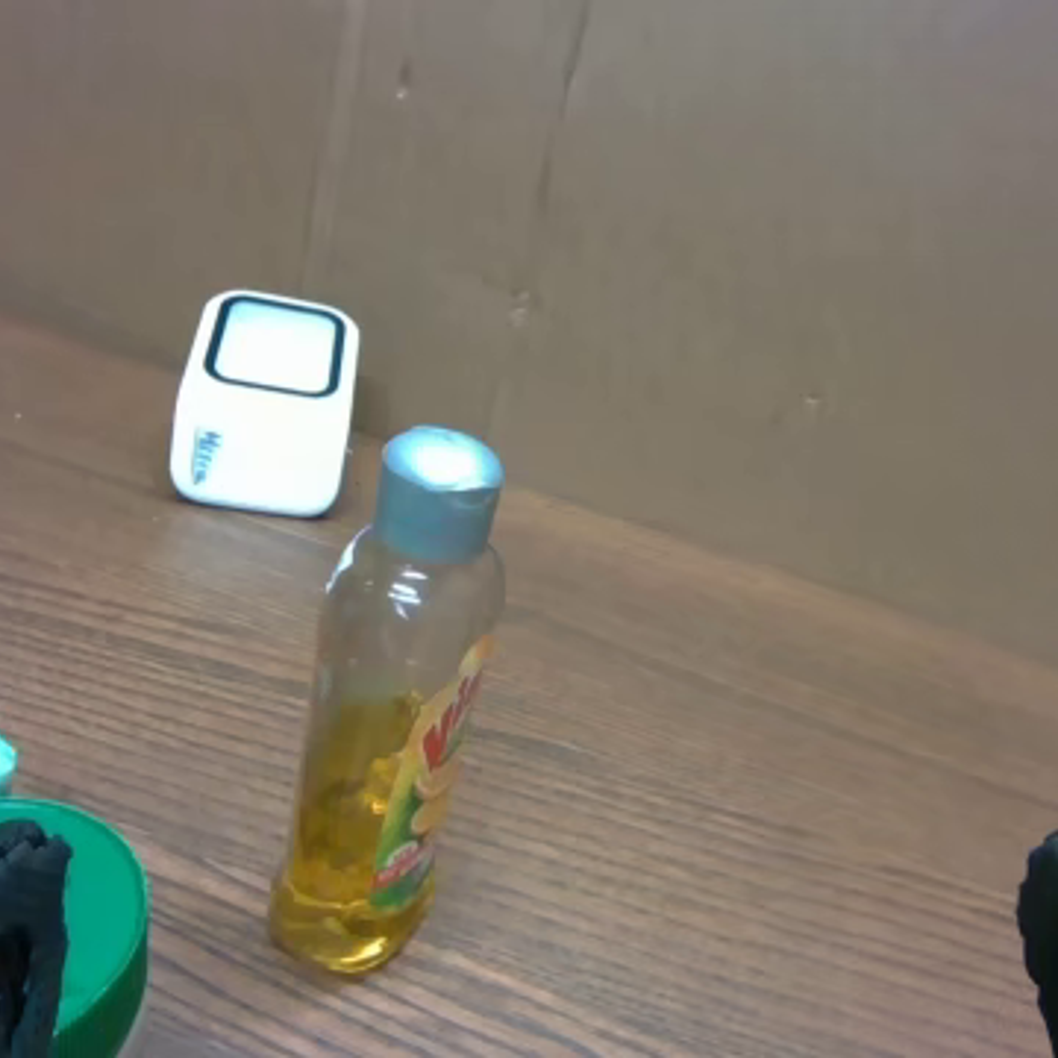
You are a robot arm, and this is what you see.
Operator: I'm wondering whether the white barcode scanner at (265, 395) is less wide than 220 millimeters. Return a boolean.
Robot: True
Operator: What's the camera depth reading for the bottle at (415, 586)?
Robot: It's 239 millimeters away.
Operator: Can you tell how far the white barcode scanner at (265, 395) is from the camera?
Robot: It's roughly 510 millimeters from the lens.
Operator: Depth check: which is nearer the camera, the silver cap at (442, 471) or the green-lidded jar at (110, 897)?
Robot: Looks like the green-lidded jar.
Operator: How wide does the hand have to open to take the silver cap at (442, 471)?
Robot: My estimate is 28 millimeters.
Operator: Width of the bottle at (415, 586) please.
Robot: Just about 41 millimeters.
